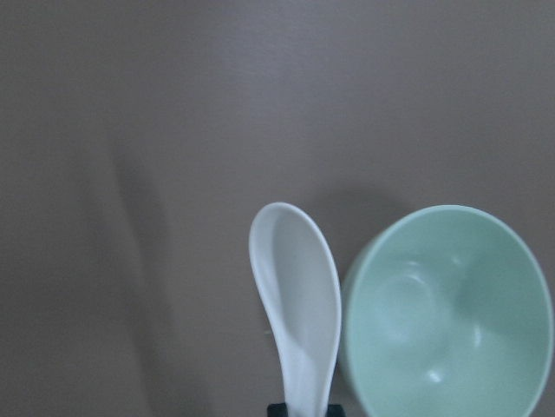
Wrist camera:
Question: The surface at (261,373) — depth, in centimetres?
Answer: 23.7 cm

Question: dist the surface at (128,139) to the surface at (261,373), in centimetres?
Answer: 15.8 cm

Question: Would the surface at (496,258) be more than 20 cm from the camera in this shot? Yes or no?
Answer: Yes

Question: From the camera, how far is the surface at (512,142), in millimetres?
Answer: 319 mm

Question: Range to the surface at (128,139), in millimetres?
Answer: 237 mm

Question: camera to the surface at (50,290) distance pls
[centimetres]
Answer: 21.4 cm

